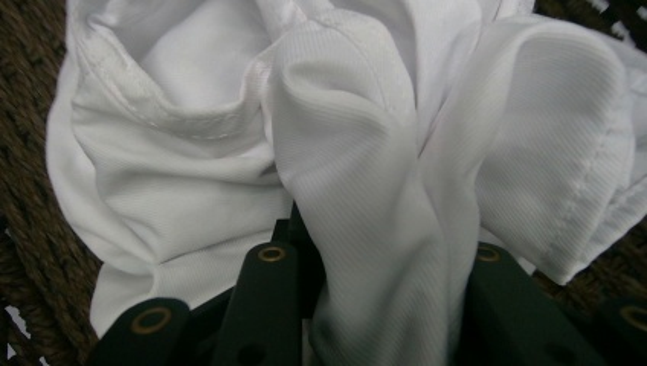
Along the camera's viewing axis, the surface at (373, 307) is 67 millimetres out.
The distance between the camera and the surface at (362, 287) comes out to 67 millimetres.
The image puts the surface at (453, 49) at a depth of 79 millimetres.
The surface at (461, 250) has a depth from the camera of 68 millimetres.
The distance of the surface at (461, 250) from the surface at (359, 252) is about 21 millimetres.
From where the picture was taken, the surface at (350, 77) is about 69 millimetres away.
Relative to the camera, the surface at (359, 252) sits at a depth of 67 millimetres.
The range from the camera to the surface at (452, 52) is 79 millimetres.
